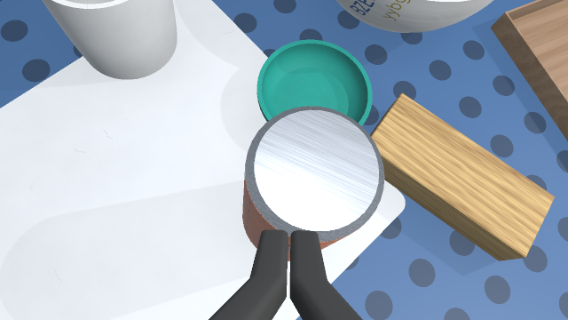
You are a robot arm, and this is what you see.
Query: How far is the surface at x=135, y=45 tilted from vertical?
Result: About 2 deg.
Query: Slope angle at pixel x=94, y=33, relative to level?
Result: About 89 deg.
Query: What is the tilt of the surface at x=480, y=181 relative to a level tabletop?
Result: About 0 deg.
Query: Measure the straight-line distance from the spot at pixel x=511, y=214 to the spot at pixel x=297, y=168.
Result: About 18.7 centimetres.
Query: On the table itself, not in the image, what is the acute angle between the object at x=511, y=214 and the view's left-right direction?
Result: About 36 deg.
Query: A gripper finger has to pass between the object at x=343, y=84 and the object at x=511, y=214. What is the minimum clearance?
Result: About 0.9 centimetres.
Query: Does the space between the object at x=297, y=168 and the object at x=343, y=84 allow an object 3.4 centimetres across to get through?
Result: No.
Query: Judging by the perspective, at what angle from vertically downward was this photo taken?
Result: About 19 deg.
